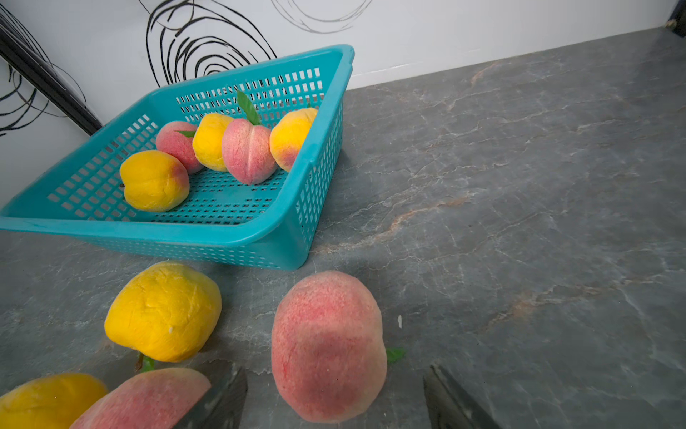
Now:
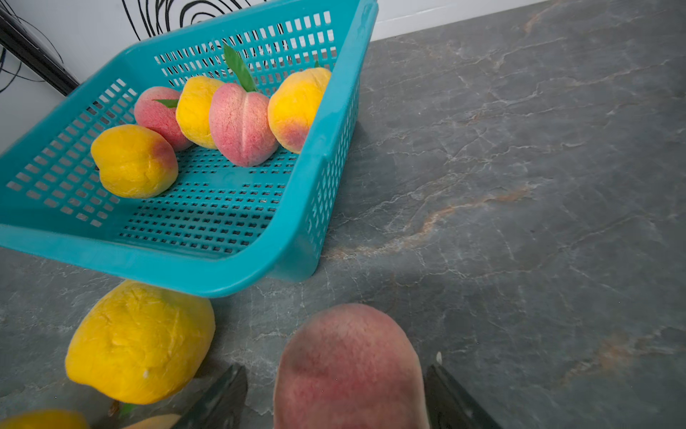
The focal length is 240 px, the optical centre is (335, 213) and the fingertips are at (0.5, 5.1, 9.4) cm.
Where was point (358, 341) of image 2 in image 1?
[332, 284]
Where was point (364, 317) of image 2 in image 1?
[338, 274]
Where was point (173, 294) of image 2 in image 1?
[192, 274]
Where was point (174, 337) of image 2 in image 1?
[192, 304]
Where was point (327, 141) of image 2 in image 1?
[313, 152]
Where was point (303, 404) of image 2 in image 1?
[293, 325]
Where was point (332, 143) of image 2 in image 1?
[317, 154]
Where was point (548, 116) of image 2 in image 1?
[485, 144]
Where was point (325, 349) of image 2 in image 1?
[309, 290]
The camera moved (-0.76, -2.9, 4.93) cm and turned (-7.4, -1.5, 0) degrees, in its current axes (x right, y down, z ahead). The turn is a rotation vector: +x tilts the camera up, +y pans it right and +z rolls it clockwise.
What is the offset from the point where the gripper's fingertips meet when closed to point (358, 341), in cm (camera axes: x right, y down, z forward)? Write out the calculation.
In image 1: (332, 284)
Lens distortion: small
Corrected for the turn = (332, 284) rotated by (7.4, 1.5, 0) degrees = (338, 251)
Parallax in y = 251 - 341 = -90 px
Pixels from centre = 251 - 213 = 38 px
Depth = (focal length * move down - pixels from centre * move ahead) / parallax = (240 * (-2.9) - 38 * 4.93) / (-90) = (-696 - 187.34) / (-90) = -883.34 / (-90) = 9.8 cm
Right of the camera ~ 0.9 cm
Down from the camera ~ 4.9 cm
From the fingertips = (right, down, depth) - fingertips = (0.9, 4.9, 9.8) - (0.5, 5.1, 9.4) = (0.4, -0.2, 0.4) cm
Would the fingertips close on that exact spot? yes
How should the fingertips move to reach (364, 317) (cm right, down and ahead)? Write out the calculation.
In image 1: (338, 274)
Lens distortion: small
Corrected for the turn = (338, 274) rotated by (7.4, 1.5, 0) degrees = (344, 242)
Parallax in y = 242 - 317 = -75 px
Pixels from centre = 242 - 213 = 29 px
Depth = (focal length * move down - pixels from centre * move ahead) / parallax = (240 * (-2.9) - 29 * 4.93) / (-75) = (-696 - 142.97) / (-75) = -838.97 / (-75) = 11.2 cm
Right of the camera ~ 1.3 cm
Down from the camera ~ 4.5 cm
From the fingertips = (right, down, depth) - fingertips = (1.3, 4.5, 11.2) - (0.5, 5.1, 9.4) = (0.8, -0.6, 1.8) cm
Would the fingertips close on that exact spot? no
